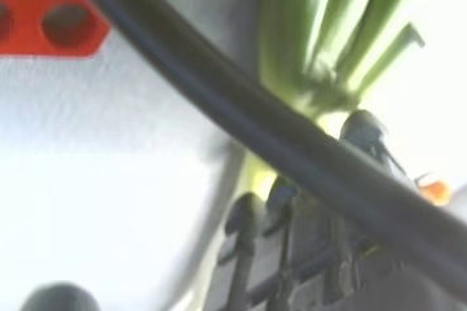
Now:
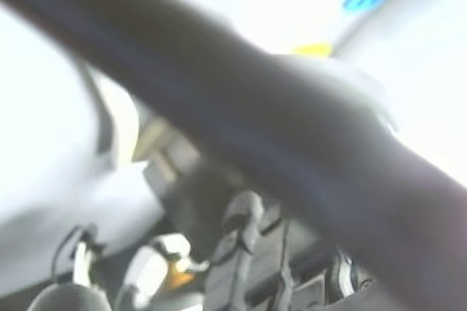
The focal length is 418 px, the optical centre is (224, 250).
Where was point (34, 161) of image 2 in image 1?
out of view
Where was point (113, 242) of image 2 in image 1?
out of view
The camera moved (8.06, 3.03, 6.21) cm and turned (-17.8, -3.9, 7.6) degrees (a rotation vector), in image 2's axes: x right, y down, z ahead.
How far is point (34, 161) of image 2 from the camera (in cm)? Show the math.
Same point in image 1: out of view, so can't triangulate
Depth: about 34.9 cm
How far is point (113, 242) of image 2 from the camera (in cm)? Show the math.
Same point in image 1: out of view, so can't triangulate
Depth: about 81.5 cm
